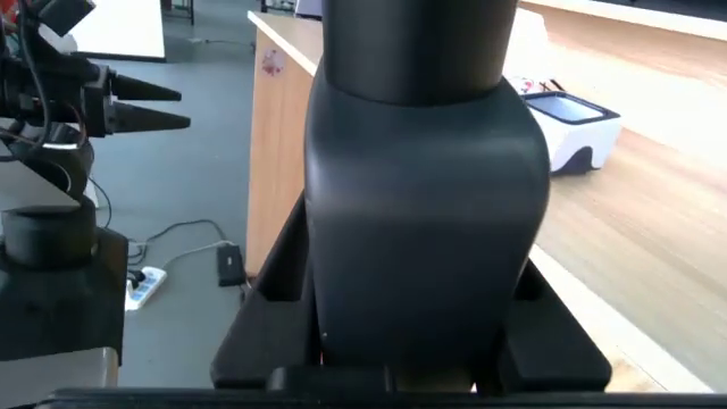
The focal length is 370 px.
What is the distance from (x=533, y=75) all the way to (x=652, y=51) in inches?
11.03

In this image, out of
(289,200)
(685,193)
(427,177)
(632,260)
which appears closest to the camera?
(427,177)

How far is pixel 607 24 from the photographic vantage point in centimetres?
68.5

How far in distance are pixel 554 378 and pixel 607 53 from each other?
2.696 ft

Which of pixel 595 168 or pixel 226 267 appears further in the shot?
pixel 226 267

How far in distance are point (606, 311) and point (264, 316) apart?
24.5 centimetres

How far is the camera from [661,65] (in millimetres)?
624

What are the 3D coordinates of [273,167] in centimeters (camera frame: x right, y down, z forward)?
(-30.9, -13.2, 130.9)

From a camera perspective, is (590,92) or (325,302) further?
(590,92)

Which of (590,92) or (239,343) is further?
(590,92)

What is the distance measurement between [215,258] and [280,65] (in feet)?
2.760

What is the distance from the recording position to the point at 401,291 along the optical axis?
6.5 centimetres

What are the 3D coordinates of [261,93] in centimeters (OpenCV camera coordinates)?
(-30.7, -34.3, 115.1)

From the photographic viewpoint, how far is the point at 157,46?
10.191ft

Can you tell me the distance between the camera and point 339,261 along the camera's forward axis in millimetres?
61

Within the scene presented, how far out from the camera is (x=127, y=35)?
2.941 m

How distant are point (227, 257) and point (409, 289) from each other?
1.593 meters

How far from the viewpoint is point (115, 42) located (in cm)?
290.2

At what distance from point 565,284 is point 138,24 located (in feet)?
11.932

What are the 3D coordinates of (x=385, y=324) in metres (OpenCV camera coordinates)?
(0.005, 0.023, 0.071)

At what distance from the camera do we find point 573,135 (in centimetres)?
37.9

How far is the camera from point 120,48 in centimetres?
294.2

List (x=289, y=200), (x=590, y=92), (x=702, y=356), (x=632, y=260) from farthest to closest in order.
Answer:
1. (x=289, y=200)
2. (x=590, y=92)
3. (x=632, y=260)
4. (x=702, y=356)
